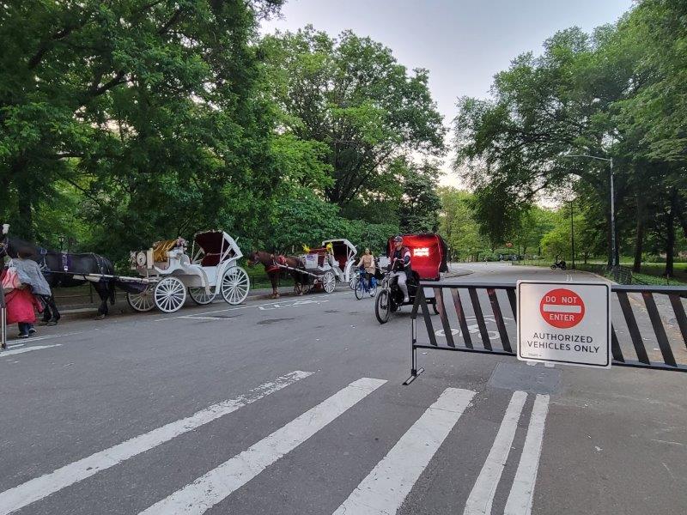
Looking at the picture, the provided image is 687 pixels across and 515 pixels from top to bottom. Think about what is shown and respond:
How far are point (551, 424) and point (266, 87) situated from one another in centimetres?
1476

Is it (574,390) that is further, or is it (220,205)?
(220,205)

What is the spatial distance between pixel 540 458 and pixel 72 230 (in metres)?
24.3

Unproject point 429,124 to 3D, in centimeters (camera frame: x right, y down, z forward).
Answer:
(738, -1143, 3644)

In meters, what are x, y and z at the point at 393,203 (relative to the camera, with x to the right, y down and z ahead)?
(4.61, -4.93, 39.09)

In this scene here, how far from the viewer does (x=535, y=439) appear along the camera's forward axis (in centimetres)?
363

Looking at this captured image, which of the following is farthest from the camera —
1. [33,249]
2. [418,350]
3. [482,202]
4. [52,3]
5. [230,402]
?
[482,202]

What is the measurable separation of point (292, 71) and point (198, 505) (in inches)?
1257

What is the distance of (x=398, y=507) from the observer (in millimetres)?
2660

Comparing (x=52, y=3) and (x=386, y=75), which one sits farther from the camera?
(x=386, y=75)

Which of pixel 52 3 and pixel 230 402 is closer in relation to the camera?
pixel 230 402

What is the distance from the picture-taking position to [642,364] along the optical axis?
4.09 m

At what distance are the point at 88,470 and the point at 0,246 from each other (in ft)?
28.5

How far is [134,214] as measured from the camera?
611 inches

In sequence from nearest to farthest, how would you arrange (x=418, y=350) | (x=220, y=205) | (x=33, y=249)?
(x=418, y=350)
(x=33, y=249)
(x=220, y=205)

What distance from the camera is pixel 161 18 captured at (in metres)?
13.1

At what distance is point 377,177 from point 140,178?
24.9 metres

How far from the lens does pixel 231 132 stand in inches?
524

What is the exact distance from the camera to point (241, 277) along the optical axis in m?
14.7

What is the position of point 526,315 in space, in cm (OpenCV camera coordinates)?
(191, 60, 444)

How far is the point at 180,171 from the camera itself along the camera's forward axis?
13703 millimetres

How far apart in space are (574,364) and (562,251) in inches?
2616

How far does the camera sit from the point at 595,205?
40406 mm
